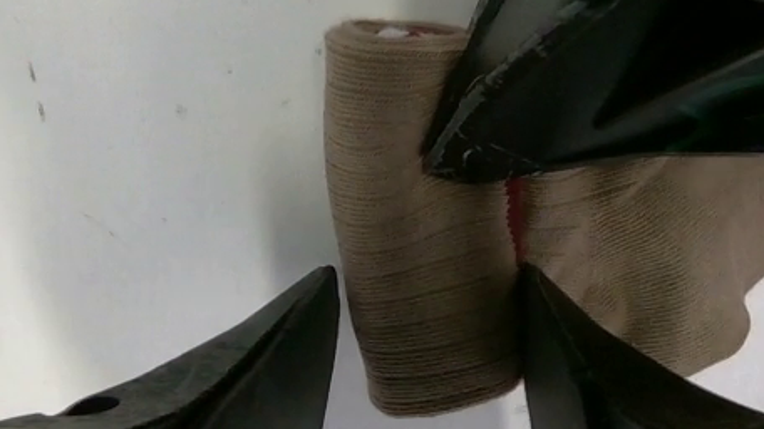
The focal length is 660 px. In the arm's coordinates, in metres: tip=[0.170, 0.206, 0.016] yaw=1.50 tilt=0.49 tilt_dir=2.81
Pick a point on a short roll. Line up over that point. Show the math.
Short roll: pixel (411, 222)
Where the gripper would land: (425, 283)
Gap right in the image ≈ -0.003 m
Gap up in the image ≈ 0.020 m
Image right, in the arm's axes = (cos(yaw), sin(yaw)) = (cos(1.50), sin(1.50)) = (0.071, 0.997)
Image up, in the arm's axes = (-sin(yaw), cos(yaw)) = (-0.997, 0.071)
Move = gap right × image right + gap up × image up = -0.003 × (0.071, 0.997) + 0.020 × (-0.997, 0.071) = (-0.020, -0.002) m
New position = tip + move = (0.170, 0.206) + (-0.020, -0.002) = (0.150, 0.204) m
Distance to move = √((-0.020)² + (-0.002)²) = 0.02010 m
Lined up before the move (within 0.02 m)? 0.02010 ≥ 0.02, so no
